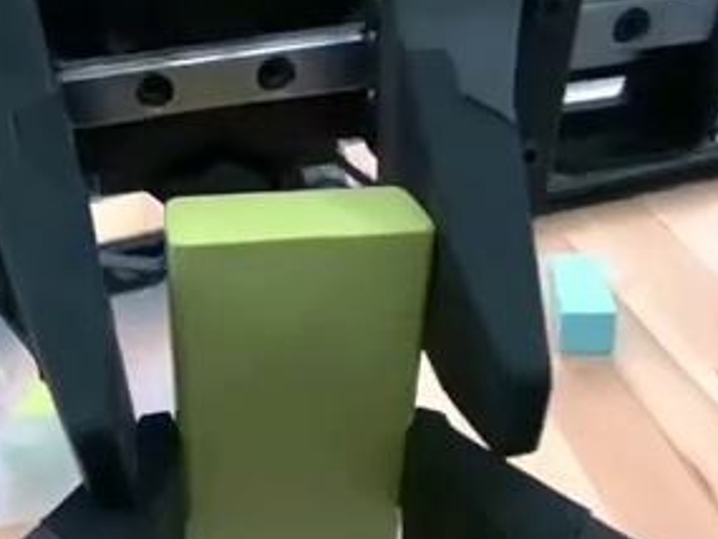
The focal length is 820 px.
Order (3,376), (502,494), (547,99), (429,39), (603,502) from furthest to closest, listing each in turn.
(3,376)
(603,502)
(547,99)
(429,39)
(502,494)

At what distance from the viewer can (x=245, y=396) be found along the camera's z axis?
3.73 inches

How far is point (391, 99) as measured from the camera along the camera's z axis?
4.44 inches

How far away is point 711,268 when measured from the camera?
562mm

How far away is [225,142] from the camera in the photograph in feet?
0.463

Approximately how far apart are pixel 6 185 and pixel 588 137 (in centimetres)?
11.2

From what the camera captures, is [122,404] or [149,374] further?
[149,374]

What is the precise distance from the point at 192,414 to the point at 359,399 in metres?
0.020

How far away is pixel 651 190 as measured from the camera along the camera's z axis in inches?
25.45

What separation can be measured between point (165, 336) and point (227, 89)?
16.47 inches

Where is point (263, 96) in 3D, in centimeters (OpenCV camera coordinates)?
(-1.6, -2.8, 13.4)

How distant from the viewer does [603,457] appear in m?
0.437

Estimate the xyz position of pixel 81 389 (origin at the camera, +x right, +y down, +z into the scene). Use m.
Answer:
(-0.028, 0.012, 0.080)

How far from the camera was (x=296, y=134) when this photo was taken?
14.4cm

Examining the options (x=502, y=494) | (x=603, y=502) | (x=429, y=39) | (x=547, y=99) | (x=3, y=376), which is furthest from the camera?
(x=3, y=376)

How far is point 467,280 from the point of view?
88mm

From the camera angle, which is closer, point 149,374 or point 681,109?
point 681,109

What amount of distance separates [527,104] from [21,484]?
0.379m

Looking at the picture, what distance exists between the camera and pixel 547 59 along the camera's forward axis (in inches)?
5.06

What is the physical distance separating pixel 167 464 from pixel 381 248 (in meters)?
0.033

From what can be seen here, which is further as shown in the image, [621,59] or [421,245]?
[621,59]

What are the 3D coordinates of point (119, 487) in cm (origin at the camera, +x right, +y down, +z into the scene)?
(-2.3, 2.1, 7.6)
